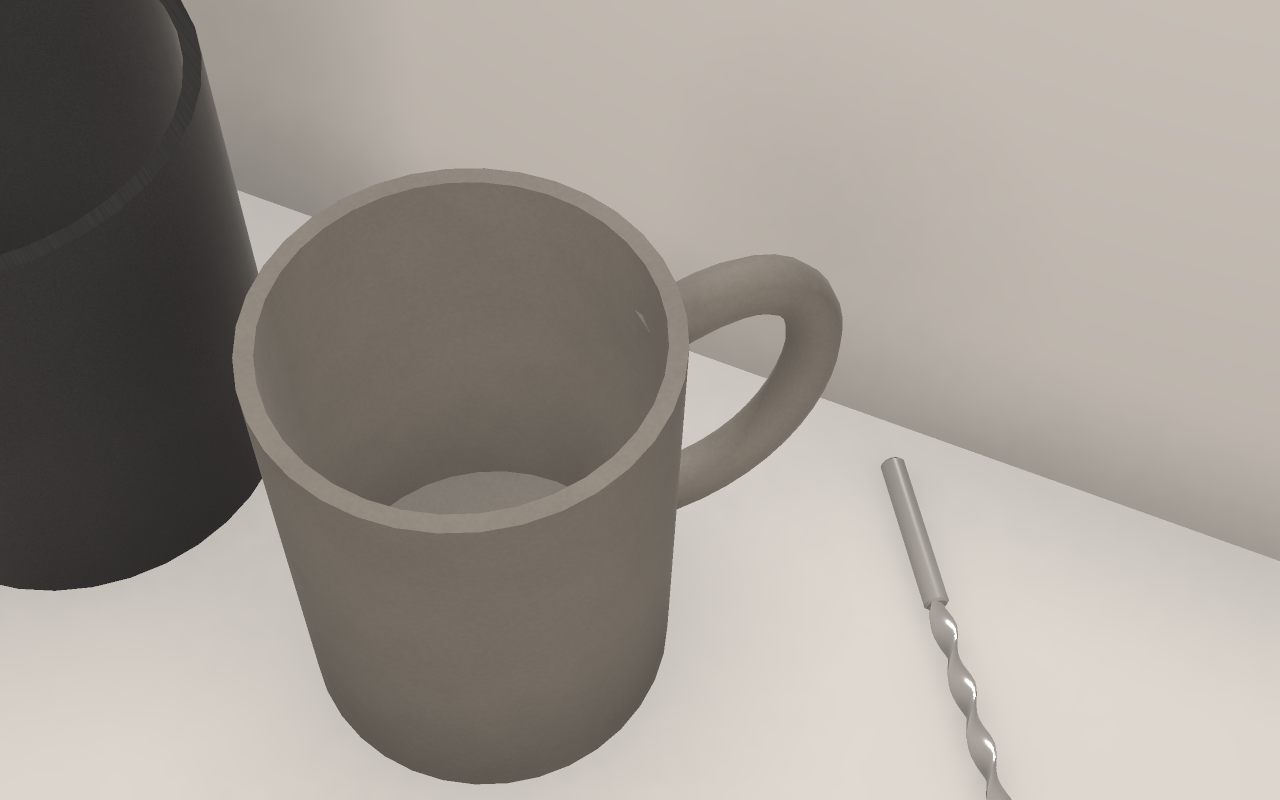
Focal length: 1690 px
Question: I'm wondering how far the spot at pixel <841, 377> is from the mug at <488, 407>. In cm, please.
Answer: 7.5 centimeters.

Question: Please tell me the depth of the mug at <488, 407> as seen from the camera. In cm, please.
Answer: 31.8 centimeters.

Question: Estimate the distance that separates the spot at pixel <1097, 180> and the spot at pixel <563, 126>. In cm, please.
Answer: 10.0 centimeters.

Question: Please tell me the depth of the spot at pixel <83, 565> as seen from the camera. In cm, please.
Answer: 31.7 centimeters.

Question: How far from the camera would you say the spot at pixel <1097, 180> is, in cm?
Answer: 27.6 centimeters.

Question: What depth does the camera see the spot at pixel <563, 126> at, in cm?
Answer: 31.9 centimeters.

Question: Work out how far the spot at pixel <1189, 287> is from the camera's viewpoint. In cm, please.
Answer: 28.6 centimeters.

